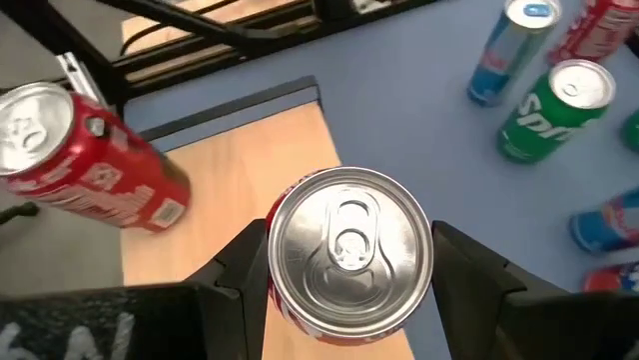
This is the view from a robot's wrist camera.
Operator: If the arm must grab whichever item is horizontally nearer the right edge of the image, which does it take, the green can @ (569,98) or the red cola can @ (78,164)?
Robot: the green can
Operator: If the small blue can @ (529,18) tows the red cola can @ (78,164) behind it, which way is the pair heading in the image, right or left?
Robot: right
Operator: Which edge of the photo, right or left, is the small blue can @ (529,18) farther from?
Robot: left
